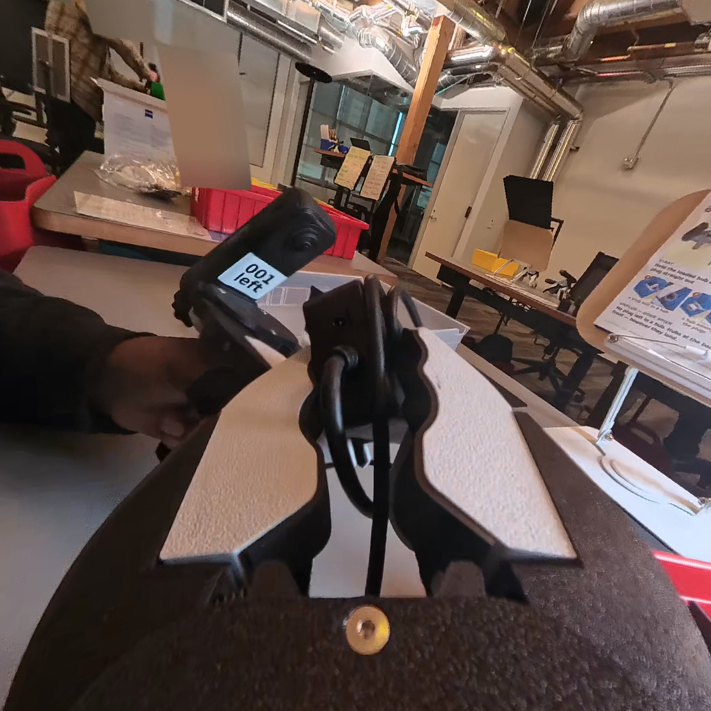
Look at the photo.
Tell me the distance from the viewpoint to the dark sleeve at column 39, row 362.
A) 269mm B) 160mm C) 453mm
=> A
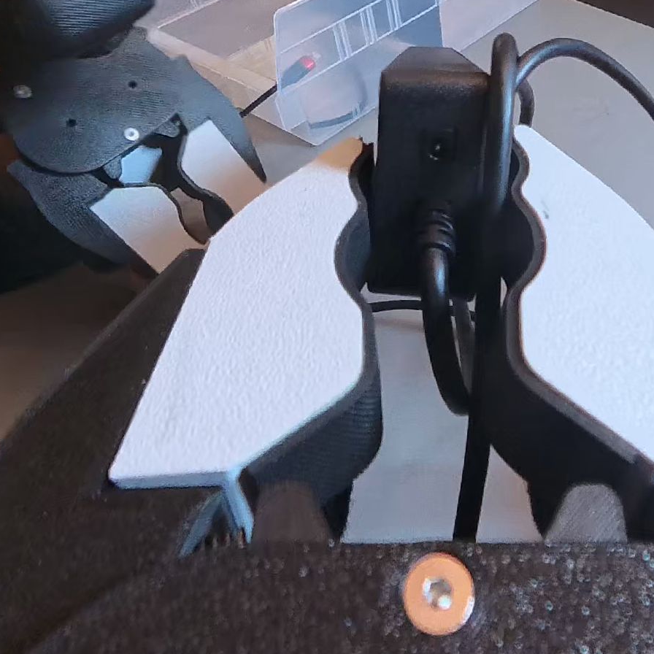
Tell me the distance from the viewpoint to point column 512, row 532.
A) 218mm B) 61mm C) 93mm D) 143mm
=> A
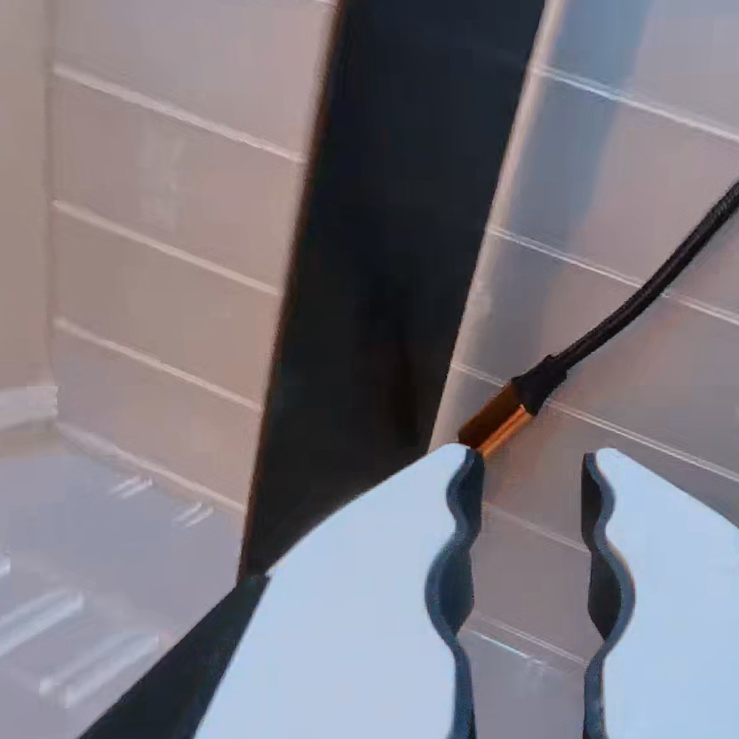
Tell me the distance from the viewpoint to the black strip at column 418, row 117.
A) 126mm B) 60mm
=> A
